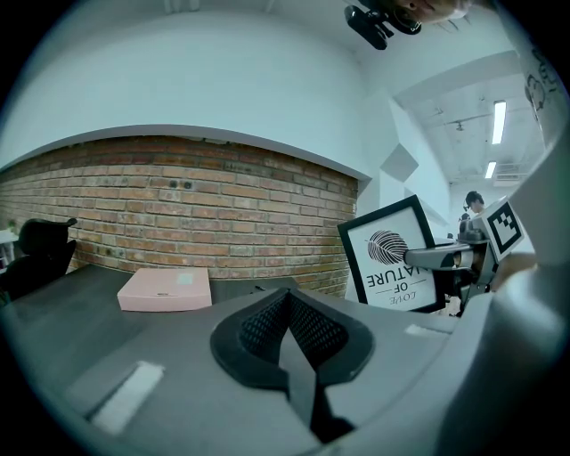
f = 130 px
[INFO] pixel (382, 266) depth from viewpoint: 8.0 inches
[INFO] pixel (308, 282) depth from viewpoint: 31.5 inches
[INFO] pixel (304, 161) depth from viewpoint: 29.3 inches
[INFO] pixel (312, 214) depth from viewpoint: 30.8 inches
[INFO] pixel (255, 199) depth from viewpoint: 25.6 inches
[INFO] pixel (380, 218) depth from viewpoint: 8.1 inches
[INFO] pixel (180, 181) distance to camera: 20.0 inches
